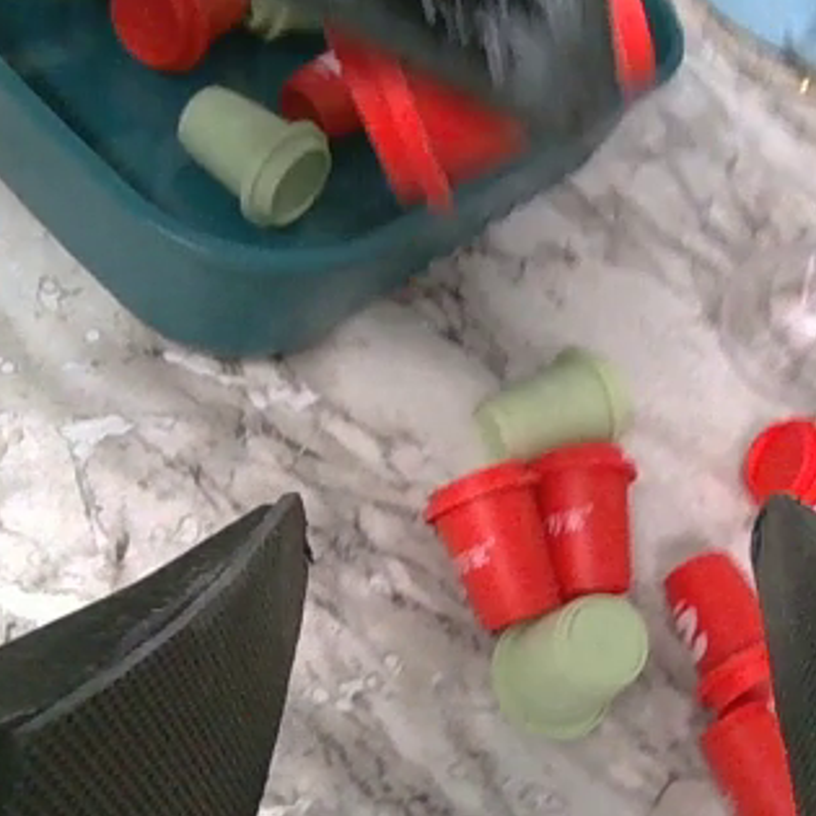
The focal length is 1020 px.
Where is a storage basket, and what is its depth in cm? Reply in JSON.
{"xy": [205, 286], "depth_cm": 26.3}
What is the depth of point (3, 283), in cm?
29.4
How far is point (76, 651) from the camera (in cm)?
8.9
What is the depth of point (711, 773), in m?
0.303
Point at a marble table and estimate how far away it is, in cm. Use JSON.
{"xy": [24, 534], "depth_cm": 26.1}
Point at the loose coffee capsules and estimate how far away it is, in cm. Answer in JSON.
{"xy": [581, 558], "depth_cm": 29.4}
